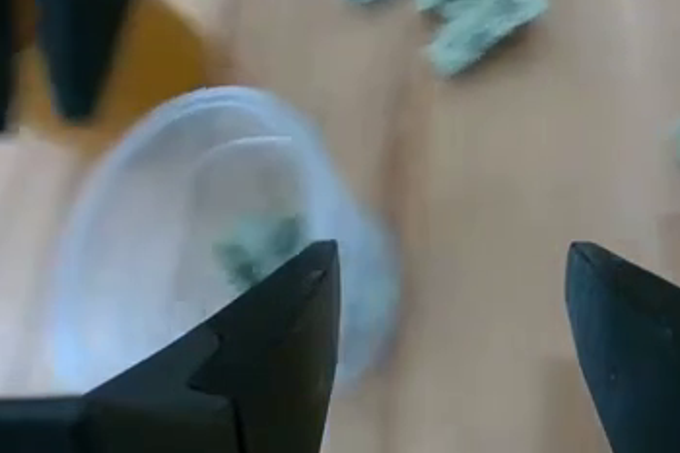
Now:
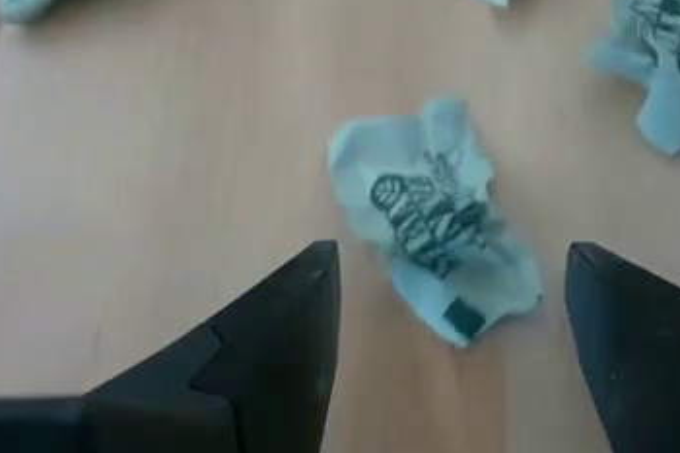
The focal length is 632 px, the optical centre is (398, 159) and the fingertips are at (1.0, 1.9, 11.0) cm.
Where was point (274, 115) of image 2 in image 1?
[629, 117]
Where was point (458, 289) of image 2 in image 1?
out of view
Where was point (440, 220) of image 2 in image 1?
out of view
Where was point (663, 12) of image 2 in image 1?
out of view
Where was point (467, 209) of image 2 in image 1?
out of view
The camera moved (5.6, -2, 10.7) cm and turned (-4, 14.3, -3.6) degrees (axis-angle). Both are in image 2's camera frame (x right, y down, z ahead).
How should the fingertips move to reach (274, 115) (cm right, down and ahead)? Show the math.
Same point in image 1: (629, 117)
Lens distortion: small
Corrected for the turn = (629, 117) rotated by (4, -14.3, 3.6) degrees = (466, 85)
Shift in x = 466 - 274 = 192 px
Pixels from centre = 466 - 398 = 68 px
Depth = (focal length * move right - pixels from centre * move ahead) / shift = (632 * 5.6 - 68 * 10.7) / 192 = (3539.2 - 727.6) / 192 = 2811.6 / 192 = 14.6 cm
Right of the camera = (x - centre x) * depth / focal length = (274 - 398) * 14.6 / 632 = -2.9 cm
Down from the camera = (y - centre y) * depth / focal length = (115 - 159) * 14.6 / 632 = -1.0 cm
Offset = (right, down, depth) - fingertips = (-2.9, -1.0, 14.6) - (1.0, 1.9, 11.0) = (-3.9, -2.9, 3.6) cm
Would the fingertips close on that exact spot? no
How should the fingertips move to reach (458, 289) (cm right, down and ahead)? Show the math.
Same point in image 1: out of view, so can't triangulate
Depth by eye ≈ 11.8 cm
Right of the camera = (x - centre x) * depth / focal length = (458 - 398) * 11.8 / 632 = 1.1 cm
Down from the camera = (y - centre y) * depth / focal length = (289 - 159) * 11.8 / 632 = 2.4 cm
Offset = (right, down, depth) - fingertips = (1.1, 2.4, 11.8) - (1.0, 1.9, 11.0) = (0.1, 0.5, 0.8) cm
Would the fingertips close on that exact spot? maybe
